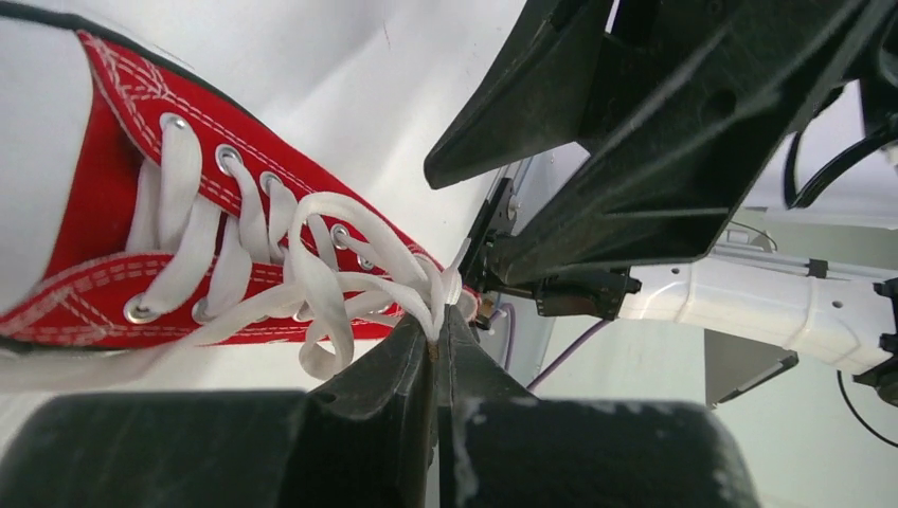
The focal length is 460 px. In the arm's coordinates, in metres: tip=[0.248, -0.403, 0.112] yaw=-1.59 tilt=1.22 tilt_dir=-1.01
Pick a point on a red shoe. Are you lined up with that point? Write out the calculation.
Red shoe: pixel (216, 243)
Spot straight below the gripper: (216, 264)
Gap right in the image ≈ -0.030 m
Gap up in the image ≈ 0.023 m
Image right, in the arm's axes = (cos(yaw), sin(yaw)) = (cos(-1.59), sin(-1.59)) = (-0.019, -1.000)
Image up, in the arm's axes = (-sin(yaw), cos(yaw)) = (1.000, -0.019)
Move = gap right · image right + gap up · image up = -0.030 · (-0.019, -1.000) + 0.023 · (1.000, -0.019) = (0.024, 0.030) m
New position = tip + move = (0.248, -0.403) + (0.024, 0.030) = (0.272, -0.373) m
Length of the move = √(0.024² + 0.030²) = 0.038 m
Lined up (within 0.02 m)? 0.038 ≥ 0.02, so no
